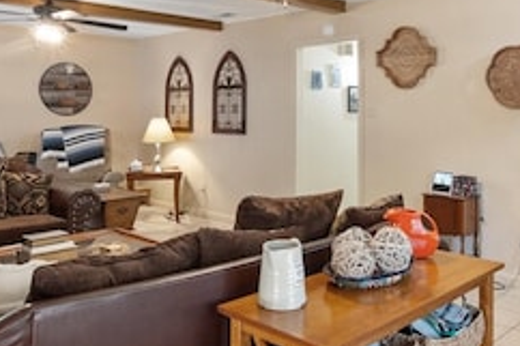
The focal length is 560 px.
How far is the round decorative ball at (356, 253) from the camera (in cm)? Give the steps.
Endpoints: (353, 226), (353, 280)
Real span: about 17.3 cm
Apparent span = 280 - 226 = 54 px
Depth = focal length * real span / apparent span = 560 * 17.3 / 54 = 179.4 cm
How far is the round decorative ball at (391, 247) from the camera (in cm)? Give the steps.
Endpoints: (391, 225), (391, 275)
Real span: about 16.2 cm
Apparent span = 275 - 225 = 50 px
Depth = focal length * real span / apparent span = 560 * 16.2 / 50 = 181.4 cm
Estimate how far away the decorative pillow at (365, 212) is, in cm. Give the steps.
Endpoints: (335, 225), (403, 205)
Real span: about 29.3 cm
Apparent span = sqrt((403 - 335)^2 + (225 - 205)^2) = 71 px
Depth = focal length * real span / apparent span = 560 * 29.3 / 71 = 231.1 cm
